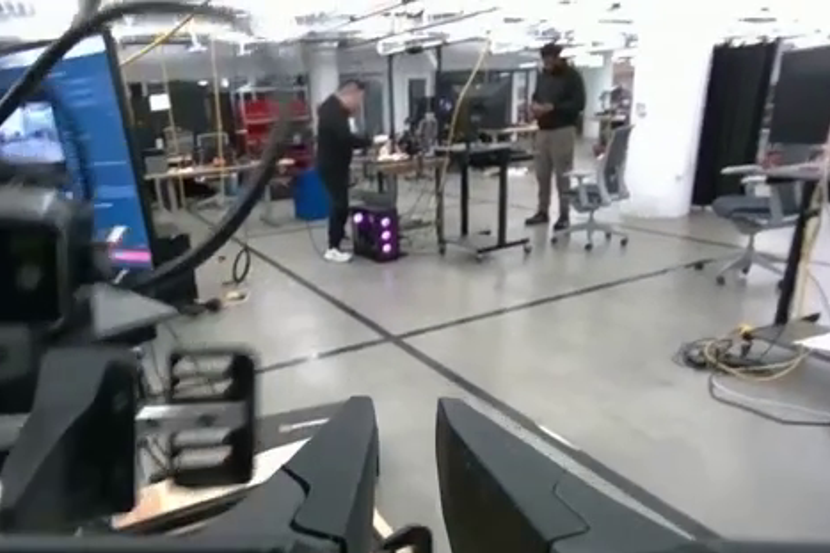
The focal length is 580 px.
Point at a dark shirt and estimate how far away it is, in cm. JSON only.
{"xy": [560, 91], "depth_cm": 517.0}
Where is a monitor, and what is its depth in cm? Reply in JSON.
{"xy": [36, 141], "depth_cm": 106.8}
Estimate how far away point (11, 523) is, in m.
0.133
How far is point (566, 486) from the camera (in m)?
0.070
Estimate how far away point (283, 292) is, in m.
4.618
